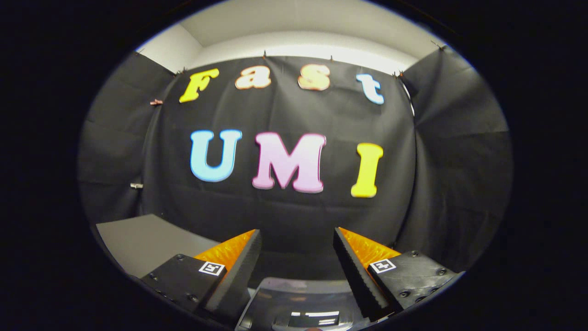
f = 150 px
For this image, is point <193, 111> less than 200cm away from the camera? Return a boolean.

True

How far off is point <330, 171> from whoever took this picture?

77.2cm.

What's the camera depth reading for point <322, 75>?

78.7cm.

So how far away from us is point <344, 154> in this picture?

77.3cm.

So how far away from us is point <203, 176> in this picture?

75.8cm.

